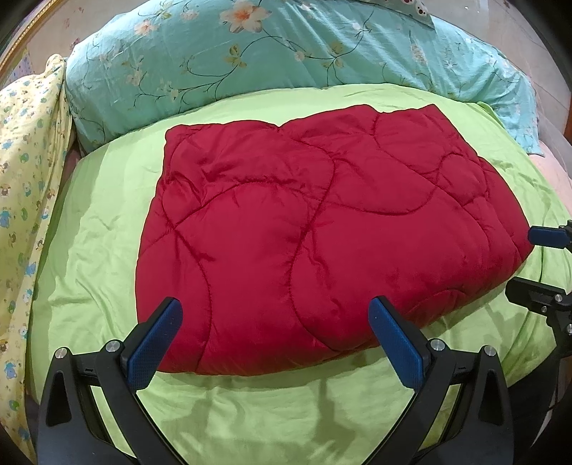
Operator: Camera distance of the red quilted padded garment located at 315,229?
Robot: Looks like 17.7 cm.
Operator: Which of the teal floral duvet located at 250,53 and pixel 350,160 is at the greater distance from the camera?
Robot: The teal floral duvet located at 250,53 is more distant.
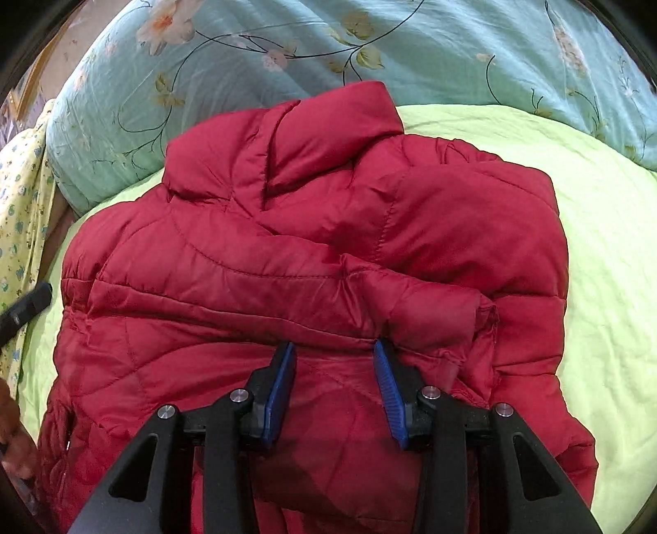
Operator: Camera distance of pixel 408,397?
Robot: Looks like 7.1 cm.
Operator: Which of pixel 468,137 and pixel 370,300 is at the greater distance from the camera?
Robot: Pixel 468,137 is more distant.
